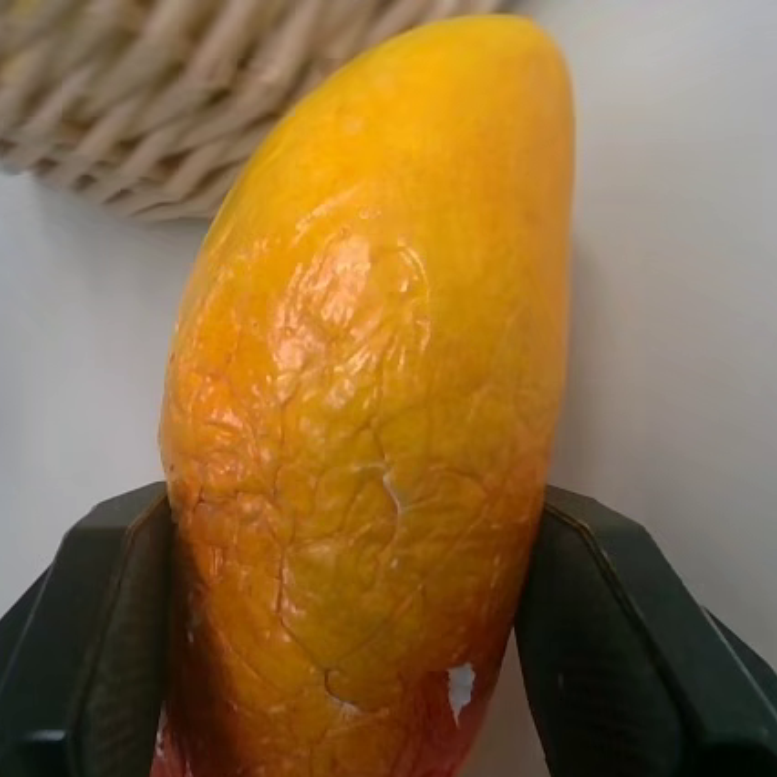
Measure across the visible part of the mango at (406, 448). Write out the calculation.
Actual size ≈ 4.2 cm
Opposite edges: (160, 438), (550, 455)
Size in the image = √((550 - 160)² + (455 - 438)²) = 390 px
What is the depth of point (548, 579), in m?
0.079
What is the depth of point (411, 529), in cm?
6.9
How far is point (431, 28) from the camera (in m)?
0.082
